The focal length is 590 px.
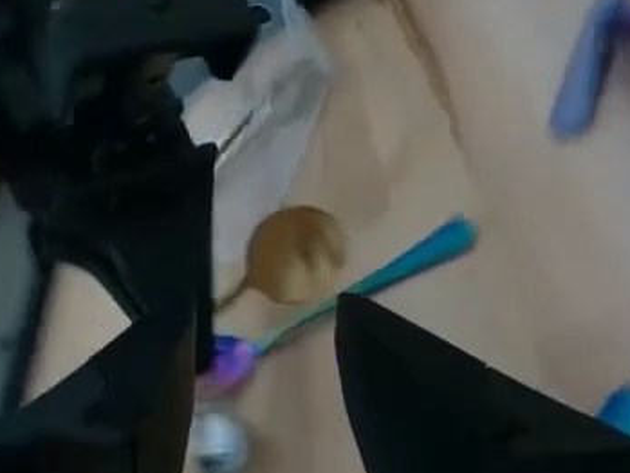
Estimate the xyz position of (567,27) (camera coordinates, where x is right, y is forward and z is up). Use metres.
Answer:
(0.137, 0.343, 0.115)

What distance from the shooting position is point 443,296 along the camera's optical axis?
0.296 meters

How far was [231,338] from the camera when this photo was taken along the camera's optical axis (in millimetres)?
352

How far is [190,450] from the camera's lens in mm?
326

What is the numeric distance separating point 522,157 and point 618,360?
11.4 centimetres

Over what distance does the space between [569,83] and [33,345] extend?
446 millimetres

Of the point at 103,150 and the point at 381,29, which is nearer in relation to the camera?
the point at 103,150

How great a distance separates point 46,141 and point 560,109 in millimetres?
250

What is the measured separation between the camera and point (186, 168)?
201mm

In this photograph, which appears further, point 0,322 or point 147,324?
point 0,322

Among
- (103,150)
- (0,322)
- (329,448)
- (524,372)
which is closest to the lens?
(103,150)

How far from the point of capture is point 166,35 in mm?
147

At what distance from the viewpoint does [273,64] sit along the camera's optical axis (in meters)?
0.504

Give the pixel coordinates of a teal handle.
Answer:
(367, 286)

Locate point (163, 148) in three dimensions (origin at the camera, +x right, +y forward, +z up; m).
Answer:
(-0.053, 0.196, 0.030)

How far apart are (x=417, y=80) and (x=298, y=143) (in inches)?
3.65

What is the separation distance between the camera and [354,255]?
1.123ft

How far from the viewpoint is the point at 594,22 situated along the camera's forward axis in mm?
325
